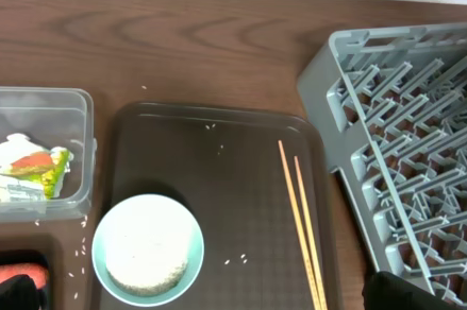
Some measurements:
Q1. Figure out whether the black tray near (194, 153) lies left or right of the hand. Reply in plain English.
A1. For alignment with the black tray, the direction of travel is left.

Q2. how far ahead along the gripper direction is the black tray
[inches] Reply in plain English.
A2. Moving straight along its axis, the tool tip reaches the level of the black tray after 14.3 in.

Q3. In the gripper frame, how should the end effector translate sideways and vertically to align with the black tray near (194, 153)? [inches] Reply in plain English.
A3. The alignment correction needed for the black tray near (194, 153) in the gripper frame is 0.5 in left and 4.6 in down.

